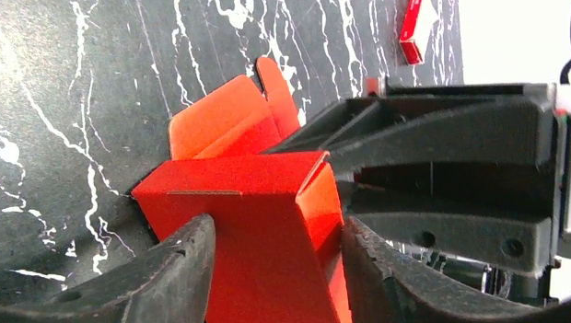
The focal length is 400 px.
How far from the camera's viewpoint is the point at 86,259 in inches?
5.96

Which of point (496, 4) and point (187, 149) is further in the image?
point (496, 4)

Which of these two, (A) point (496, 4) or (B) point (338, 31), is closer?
(B) point (338, 31)

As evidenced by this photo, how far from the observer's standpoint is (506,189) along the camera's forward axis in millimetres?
160

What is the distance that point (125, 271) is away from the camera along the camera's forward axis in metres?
0.088

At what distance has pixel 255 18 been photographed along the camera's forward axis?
0.232 meters

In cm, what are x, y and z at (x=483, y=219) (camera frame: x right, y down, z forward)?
(7.7, 2.2, 15.4)

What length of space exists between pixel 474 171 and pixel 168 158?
0.442 ft

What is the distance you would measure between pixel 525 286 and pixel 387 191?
361 mm

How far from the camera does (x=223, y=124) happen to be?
0.695 feet

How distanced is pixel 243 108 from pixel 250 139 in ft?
0.060

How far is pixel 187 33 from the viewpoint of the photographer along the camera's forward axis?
19.2 centimetres

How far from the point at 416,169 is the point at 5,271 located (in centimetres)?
16.9

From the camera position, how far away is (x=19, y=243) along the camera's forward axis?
133 millimetres

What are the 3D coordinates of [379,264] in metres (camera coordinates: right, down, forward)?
(0.022, 0.024, 0.093)

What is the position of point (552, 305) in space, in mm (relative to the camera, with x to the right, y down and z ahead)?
(26, 14, 39)

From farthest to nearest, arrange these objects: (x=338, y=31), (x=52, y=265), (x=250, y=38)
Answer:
(x=338, y=31) → (x=250, y=38) → (x=52, y=265)

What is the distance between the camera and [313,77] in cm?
28.3

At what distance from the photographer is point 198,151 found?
0.650ft

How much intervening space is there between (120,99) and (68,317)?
13.0 centimetres

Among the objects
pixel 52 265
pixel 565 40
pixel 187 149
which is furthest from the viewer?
pixel 565 40

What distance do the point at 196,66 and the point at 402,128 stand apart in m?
0.103

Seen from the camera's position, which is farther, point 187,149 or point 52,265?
point 187,149
